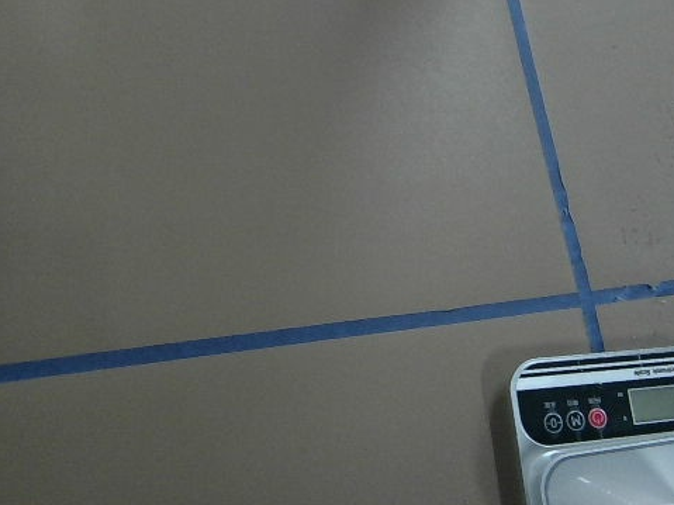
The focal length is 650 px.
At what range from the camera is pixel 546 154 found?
0.453 metres

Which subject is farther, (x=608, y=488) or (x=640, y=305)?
(x=640, y=305)

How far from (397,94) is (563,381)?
0.718ft

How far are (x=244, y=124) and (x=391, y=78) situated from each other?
4.23 inches

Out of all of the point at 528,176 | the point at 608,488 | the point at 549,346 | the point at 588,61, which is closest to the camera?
the point at 608,488

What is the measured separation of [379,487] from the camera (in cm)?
38.4

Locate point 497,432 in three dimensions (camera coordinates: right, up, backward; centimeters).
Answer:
(9.9, -11.1, -40.0)

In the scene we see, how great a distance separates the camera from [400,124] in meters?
0.444

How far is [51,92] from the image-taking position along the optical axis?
41.9 centimetres

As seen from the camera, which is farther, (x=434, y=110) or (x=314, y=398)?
(x=434, y=110)

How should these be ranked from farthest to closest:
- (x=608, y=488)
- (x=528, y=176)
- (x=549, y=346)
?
1. (x=528, y=176)
2. (x=549, y=346)
3. (x=608, y=488)

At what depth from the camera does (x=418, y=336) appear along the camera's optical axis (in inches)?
16.11

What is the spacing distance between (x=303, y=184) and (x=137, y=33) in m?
0.148

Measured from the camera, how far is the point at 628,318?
43.0 centimetres

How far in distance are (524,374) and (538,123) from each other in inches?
7.17

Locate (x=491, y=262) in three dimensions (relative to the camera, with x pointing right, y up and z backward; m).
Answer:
(0.102, -0.007, -0.428)

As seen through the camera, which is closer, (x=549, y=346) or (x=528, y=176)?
(x=549, y=346)

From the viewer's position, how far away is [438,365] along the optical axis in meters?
0.406

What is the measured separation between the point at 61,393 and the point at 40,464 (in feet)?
0.127

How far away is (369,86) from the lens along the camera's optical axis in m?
0.448

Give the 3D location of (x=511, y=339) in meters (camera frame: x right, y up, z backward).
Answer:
(0.112, -0.056, -0.416)

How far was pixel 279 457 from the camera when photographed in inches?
15.02

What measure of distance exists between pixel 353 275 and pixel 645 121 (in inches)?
9.84
